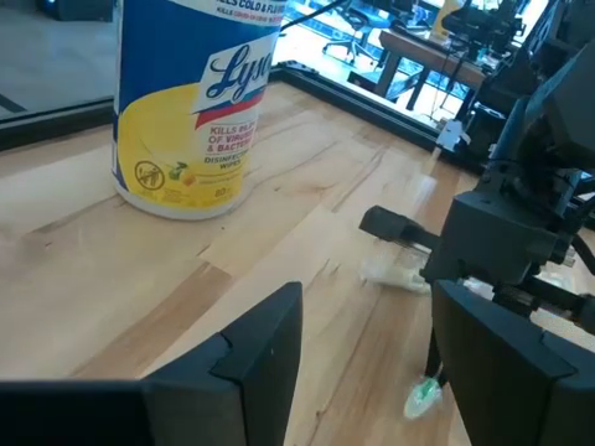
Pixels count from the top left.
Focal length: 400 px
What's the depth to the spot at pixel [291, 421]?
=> 0.23 m
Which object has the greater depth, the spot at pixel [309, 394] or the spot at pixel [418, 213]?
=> The spot at pixel [418, 213]
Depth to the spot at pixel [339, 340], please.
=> 0.28 m
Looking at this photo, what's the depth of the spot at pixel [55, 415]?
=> 0.04 m
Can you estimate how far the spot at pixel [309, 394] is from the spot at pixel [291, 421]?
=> 0.02 m
